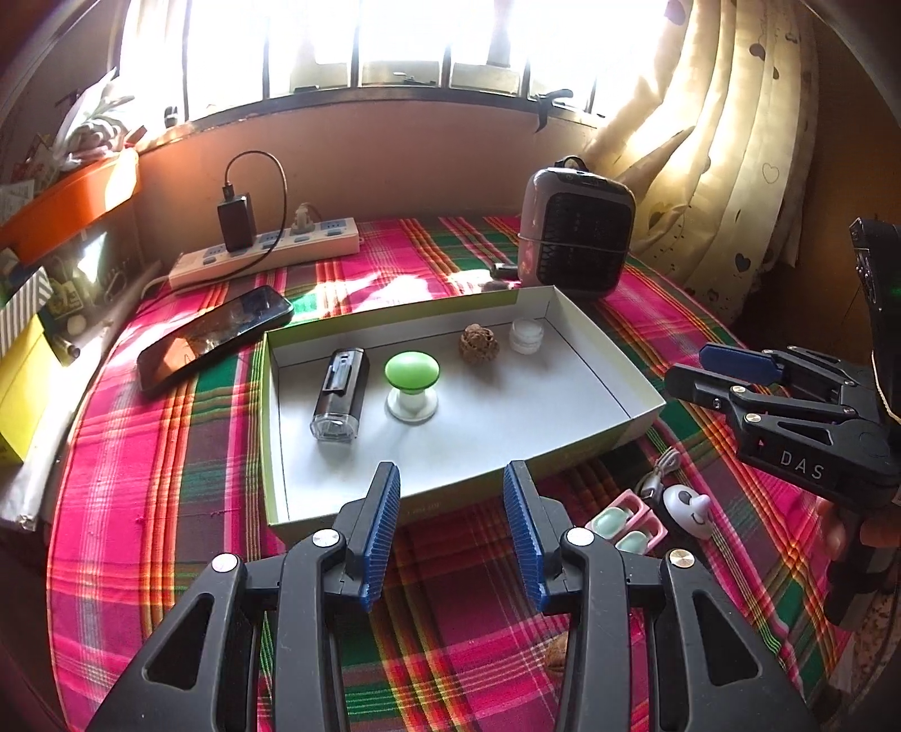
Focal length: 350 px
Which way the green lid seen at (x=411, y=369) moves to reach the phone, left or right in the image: left.
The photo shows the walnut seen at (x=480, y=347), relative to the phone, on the right.
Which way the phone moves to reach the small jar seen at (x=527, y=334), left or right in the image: right.
